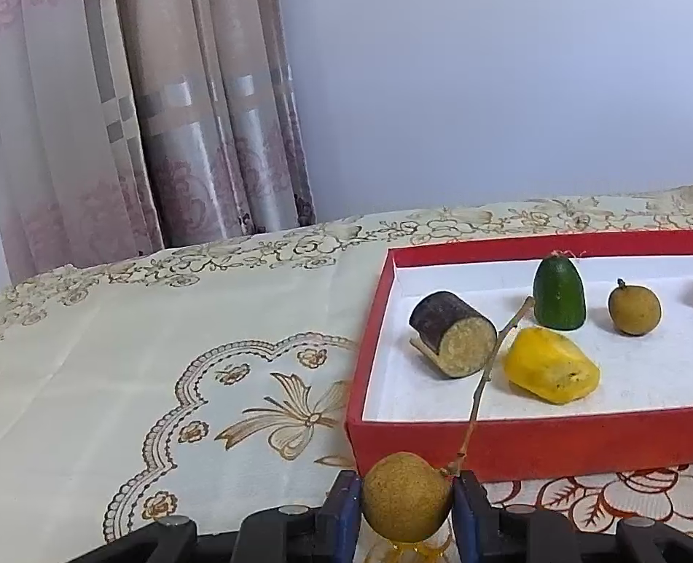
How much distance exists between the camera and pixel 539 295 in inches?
11.41

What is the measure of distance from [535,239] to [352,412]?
0.654 ft

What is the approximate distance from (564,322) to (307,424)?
0.150 metres

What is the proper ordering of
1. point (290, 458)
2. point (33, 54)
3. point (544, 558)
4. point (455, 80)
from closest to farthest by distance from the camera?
point (544, 558)
point (290, 458)
point (33, 54)
point (455, 80)

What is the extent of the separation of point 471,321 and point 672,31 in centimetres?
91.7

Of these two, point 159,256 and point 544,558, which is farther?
point 159,256

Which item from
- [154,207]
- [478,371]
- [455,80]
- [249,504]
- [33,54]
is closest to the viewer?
[249,504]

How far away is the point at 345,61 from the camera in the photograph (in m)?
1.147

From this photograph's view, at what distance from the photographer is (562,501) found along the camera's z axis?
0.181 metres

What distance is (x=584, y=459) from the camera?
7.24 inches

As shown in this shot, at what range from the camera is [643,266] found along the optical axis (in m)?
0.329

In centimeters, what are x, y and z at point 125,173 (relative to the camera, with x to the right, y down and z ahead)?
(-33.8, -17.1, 77.8)

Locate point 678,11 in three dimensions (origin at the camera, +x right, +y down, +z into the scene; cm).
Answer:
(58.7, -52.9, 78.2)

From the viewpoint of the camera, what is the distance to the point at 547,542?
79mm

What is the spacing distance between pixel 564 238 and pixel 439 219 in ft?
0.547

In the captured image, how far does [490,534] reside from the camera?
0.298 feet

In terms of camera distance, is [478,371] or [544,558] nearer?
[544,558]

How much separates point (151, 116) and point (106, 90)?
0.290ft

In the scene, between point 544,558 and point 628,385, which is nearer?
point 544,558

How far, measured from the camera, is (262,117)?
3.295ft

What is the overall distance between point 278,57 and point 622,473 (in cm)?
115.4

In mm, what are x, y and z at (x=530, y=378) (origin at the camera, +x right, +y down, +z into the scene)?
(82, 42, 229)

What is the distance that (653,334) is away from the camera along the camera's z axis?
26.9 centimetres
